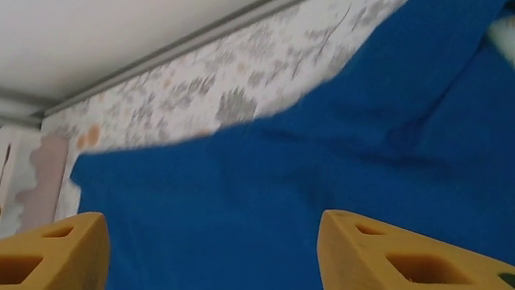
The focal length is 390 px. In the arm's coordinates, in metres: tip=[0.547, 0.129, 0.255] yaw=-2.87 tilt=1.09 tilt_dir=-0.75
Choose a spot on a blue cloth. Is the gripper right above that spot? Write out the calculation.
Blue cloth: at (410, 141)
Where the gripper would land: (468, 243)
Error right in the picture ≈ -0.022 m
Error up in the picture ≈ 0.070 m
Picture right, in the arm's axes = (cos(yaw), sin(yaw)) = (cos(-2.87), sin(-2.87)) = (-0.963, -0.268)
Picture up, in the arm's axes = (-sin(yaw), cos(yaw)) = (0.268, -0.963)
Move = error right × picture right + error up × picture up = -0.022 × (-0.963, -0.268) + 0.070 × (0.268, -0.963) = (0.040, -0.062) m
Target = tip + move = (0.547, 0.129) + (0.040, -0.062) = (0.587, 0.067) m
Distance to move = √(0.040² + (-0.062)²) = 0.074 m
Lined up (within 0.02 m)? 0.074 ≥ 0.02, so no
